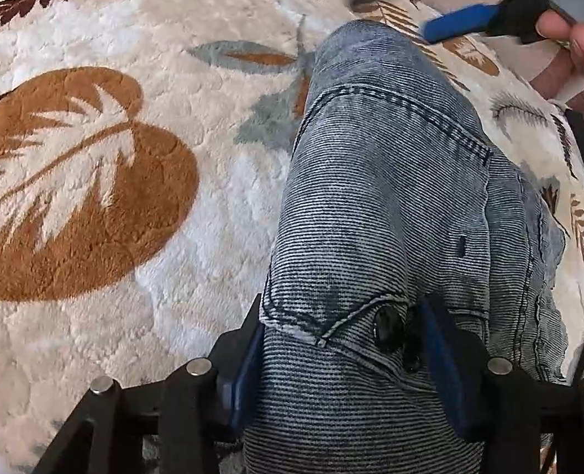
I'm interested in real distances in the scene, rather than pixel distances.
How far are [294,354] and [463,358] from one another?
0.04 metres

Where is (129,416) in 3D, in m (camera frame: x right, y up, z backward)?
(-0.041, -0.044, -0.068)

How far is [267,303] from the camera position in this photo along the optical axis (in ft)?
0.33

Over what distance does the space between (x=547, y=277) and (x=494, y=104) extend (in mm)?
279

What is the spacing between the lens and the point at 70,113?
0.412 ft

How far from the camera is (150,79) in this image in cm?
15.2

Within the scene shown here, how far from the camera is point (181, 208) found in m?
0.14

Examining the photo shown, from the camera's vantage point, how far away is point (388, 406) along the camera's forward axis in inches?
3.38

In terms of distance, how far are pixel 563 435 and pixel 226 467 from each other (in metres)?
0.11

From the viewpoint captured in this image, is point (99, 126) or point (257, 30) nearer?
point (99, 126)

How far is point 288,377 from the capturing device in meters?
0.09

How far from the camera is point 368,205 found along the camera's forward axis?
0.11m

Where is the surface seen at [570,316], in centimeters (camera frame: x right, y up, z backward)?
(26.5, -8.5, -24.1)

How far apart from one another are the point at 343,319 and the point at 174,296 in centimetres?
6.4

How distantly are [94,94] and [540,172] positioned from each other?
1.475 ft

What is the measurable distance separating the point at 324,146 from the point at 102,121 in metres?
0.10

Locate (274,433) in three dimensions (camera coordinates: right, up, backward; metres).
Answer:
(-0.007, -0.053, -0.081)

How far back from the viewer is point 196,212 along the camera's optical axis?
0.453 ft

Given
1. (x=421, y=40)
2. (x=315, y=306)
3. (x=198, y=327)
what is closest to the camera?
(x=315, y=306)

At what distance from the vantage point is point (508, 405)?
55 millimetres

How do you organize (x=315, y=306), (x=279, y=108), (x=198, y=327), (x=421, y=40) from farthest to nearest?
(x=421, y=40) → (x=279, y=108) → (x=198, y=327) → (x=315, y=306)

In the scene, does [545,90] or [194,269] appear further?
[545,90]

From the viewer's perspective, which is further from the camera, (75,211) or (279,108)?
(279,108)
